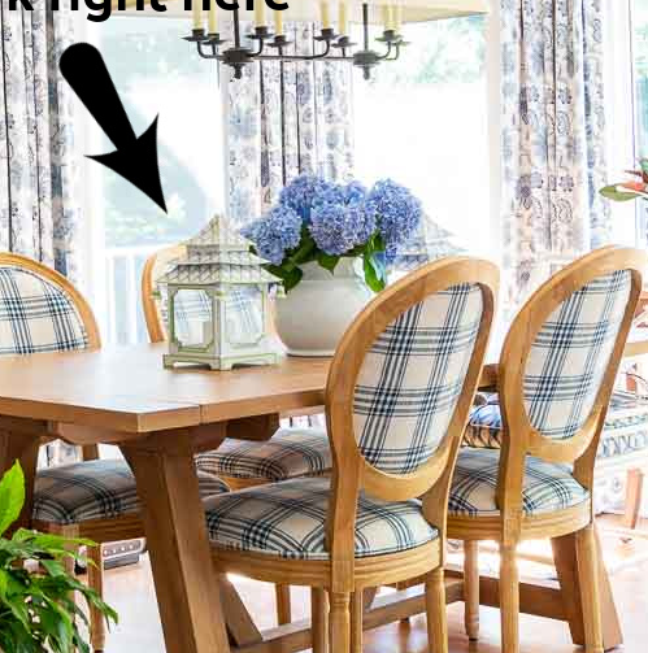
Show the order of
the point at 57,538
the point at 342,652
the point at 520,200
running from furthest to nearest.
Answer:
the point at 520,200 → the point at 342,652 → the point at 57,538

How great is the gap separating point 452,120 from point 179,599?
136 inches

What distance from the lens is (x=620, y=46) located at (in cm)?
587

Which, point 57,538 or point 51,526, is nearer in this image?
point 57,538

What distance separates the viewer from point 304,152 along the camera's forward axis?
5.91 m

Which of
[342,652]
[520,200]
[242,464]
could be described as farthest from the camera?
[520,200]

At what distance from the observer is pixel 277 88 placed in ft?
19.3

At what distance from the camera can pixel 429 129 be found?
6.16 m

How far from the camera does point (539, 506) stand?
3.61 metres

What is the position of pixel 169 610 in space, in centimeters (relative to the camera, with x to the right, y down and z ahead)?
(-30, 55, 303)

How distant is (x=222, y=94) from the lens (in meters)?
5.92

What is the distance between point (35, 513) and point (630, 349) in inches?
64.2

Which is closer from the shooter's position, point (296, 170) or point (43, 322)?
point (43, 322)

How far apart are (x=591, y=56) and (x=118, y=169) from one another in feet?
5.93

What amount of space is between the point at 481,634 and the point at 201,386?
4.89ft

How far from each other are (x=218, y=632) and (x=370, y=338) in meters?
0.65

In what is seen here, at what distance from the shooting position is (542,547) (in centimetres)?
527

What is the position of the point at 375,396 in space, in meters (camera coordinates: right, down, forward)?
(0.10, 0.14, 3.07)

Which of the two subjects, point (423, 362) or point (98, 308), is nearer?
point (423, 362)

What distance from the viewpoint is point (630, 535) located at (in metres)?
5.38

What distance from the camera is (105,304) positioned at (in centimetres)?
598

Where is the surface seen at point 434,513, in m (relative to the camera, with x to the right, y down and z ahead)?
(0.23, 0.40, 3.35)

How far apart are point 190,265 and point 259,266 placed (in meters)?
0.15
